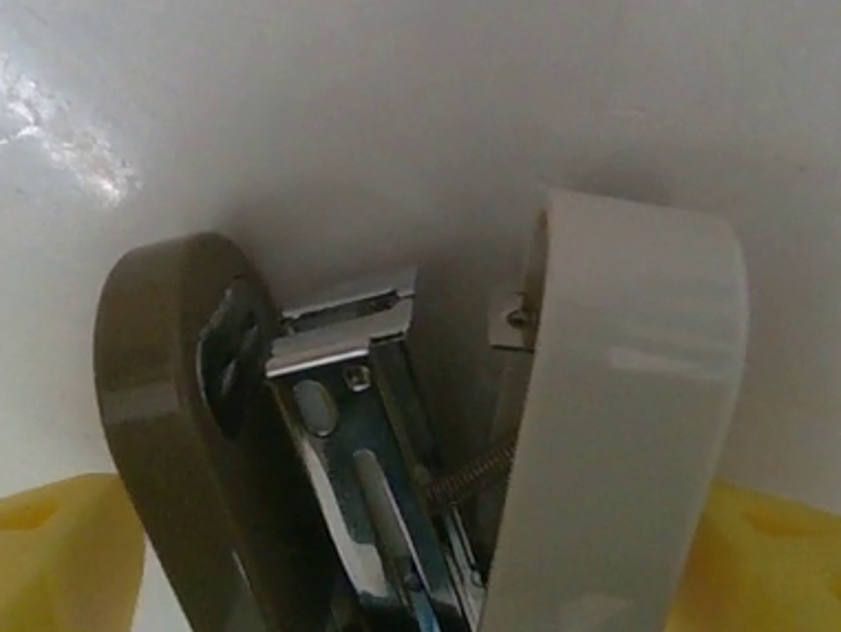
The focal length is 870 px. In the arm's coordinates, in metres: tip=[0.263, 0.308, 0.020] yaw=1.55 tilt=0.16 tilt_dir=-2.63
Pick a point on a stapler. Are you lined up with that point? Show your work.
Stapler: at (387, 482)
Where the gripper would land: (398, 515)
Gap right in the picture ≈ 0.000 m
Gap up in the picture ≈ 0.016 m
Picture right, in the arm's axes = (cos(yaw), sin(yaw)) = (cos(1.55), sin(1.55)) = (0.021, 1.000)
Picture up, in the arm's axes = (-sin(yaw), cos(yaw)) = (-1.000, 0.021)
Move = gap right * picture right + gap up * picture up = 0.000 * (0.021, 1.000) + 0.016 * (-1.000, 0.021) = (-0.016, 0.000) m
Goal = tip + move = (0.263, 0.308) + (-0.016, 0.000) = (0.247, 0.308) m
Length of the move = sqrt((-0.016)^2 + 0.000^2) = 0.016 m
Lined up (within 0.02 m)? 0.016 < 0.02, so yes
